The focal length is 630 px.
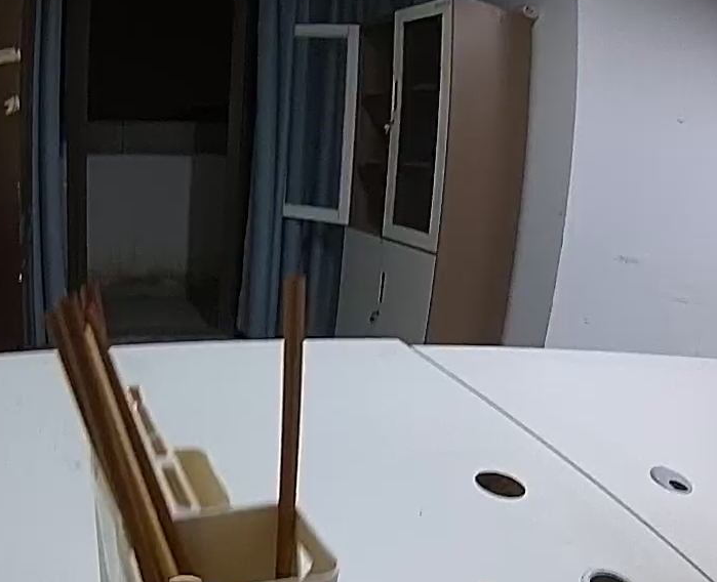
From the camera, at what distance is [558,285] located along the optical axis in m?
2.453

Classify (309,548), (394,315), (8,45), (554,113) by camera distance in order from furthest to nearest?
(394,315) > (554,113) > (8,45) > (309,548)

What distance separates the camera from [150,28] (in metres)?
3.141

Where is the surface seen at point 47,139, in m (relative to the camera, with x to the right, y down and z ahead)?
(-1.461, -0.825, 2.825)

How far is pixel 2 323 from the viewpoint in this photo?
2101mm

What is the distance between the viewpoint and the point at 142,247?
11.915 feet

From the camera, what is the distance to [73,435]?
61.5 cm

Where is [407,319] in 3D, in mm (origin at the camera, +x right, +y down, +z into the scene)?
(208, 114, 2694)

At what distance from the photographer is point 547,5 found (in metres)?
2.391

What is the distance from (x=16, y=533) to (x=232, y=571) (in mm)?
307

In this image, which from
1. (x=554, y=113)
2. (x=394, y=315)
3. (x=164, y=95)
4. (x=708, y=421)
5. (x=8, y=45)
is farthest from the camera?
(x=164, y=95)

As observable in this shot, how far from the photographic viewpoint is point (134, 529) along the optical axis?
0.203 meters

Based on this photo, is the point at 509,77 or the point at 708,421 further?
the point at 509,77

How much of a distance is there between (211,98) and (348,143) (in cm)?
85.4

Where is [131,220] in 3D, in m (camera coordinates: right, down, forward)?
(-1.302, -0.450, 3.571)

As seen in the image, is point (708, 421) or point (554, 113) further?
point (554, 113)

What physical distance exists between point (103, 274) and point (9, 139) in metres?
1.704

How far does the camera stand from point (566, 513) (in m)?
0.612

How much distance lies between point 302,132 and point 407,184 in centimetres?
83.2

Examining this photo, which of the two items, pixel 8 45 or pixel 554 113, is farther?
pixel 554 113

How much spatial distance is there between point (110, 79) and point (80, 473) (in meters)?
3.117

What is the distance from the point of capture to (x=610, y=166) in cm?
241.8

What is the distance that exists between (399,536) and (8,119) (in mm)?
2056
